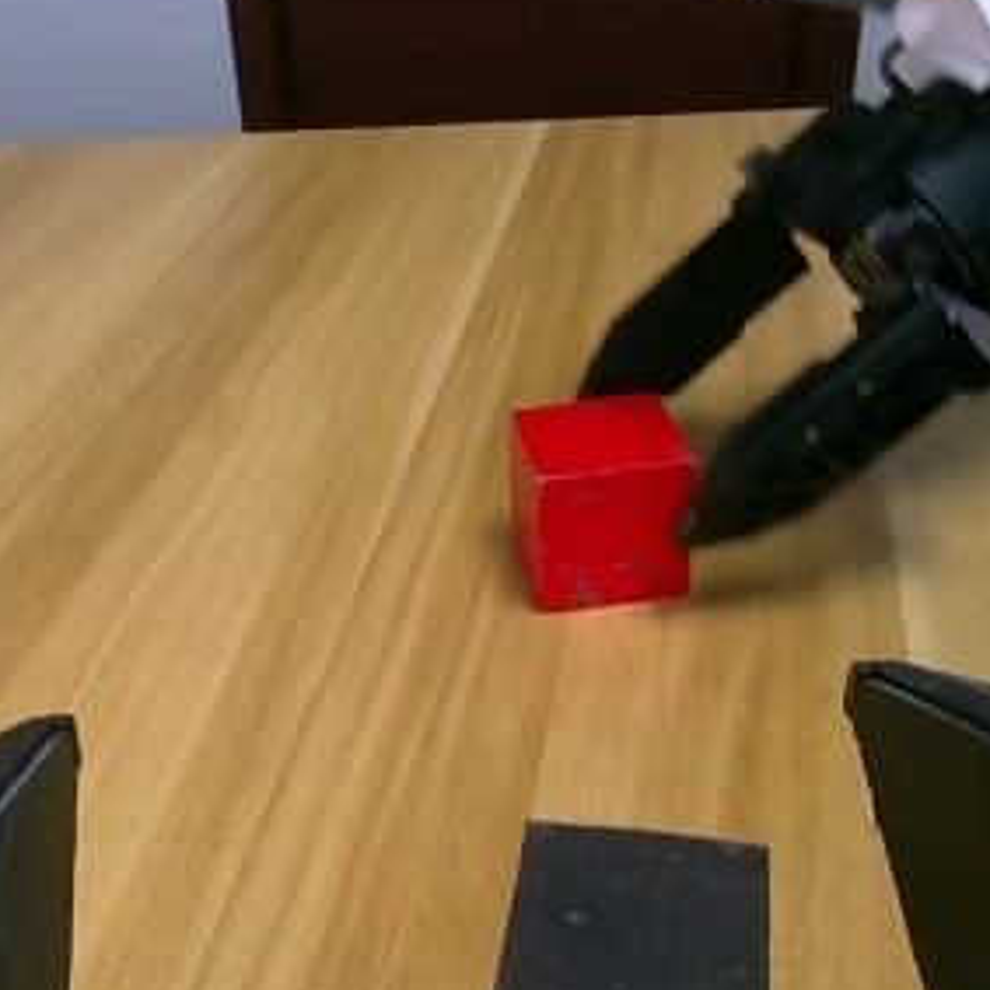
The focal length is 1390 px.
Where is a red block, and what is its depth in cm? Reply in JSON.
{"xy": [606, 501], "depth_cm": 34.1}
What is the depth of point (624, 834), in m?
0.289
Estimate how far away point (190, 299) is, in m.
0.560
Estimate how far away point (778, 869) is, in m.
0.277
